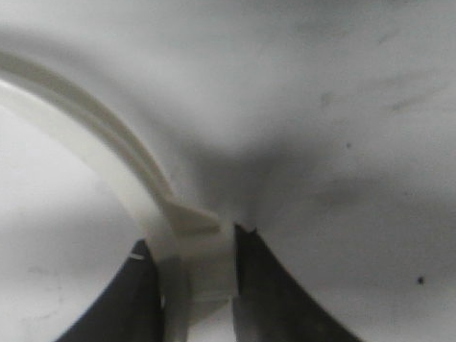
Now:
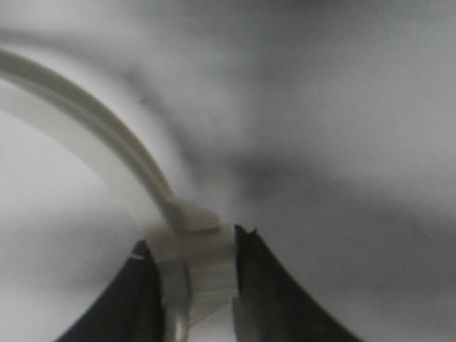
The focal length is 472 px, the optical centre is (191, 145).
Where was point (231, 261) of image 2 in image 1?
moved
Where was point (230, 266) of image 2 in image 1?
moved
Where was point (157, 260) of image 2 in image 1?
on the gripper
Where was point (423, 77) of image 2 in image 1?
out of view
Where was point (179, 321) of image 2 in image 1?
moved
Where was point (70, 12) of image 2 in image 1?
out of view
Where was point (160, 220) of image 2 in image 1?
moved
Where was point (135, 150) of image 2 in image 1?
moved
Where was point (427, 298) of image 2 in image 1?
out of view
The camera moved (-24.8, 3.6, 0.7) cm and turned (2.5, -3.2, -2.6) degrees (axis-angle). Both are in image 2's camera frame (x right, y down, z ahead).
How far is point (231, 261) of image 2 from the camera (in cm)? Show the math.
Same point in image 1: it moved, so can't triangulate
Estimated depth ≈ 10.7 cm
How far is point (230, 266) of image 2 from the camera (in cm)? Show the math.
Same point in image 1: it moved, so can't triangulate
Estimated depth ≈ 10.7 cm
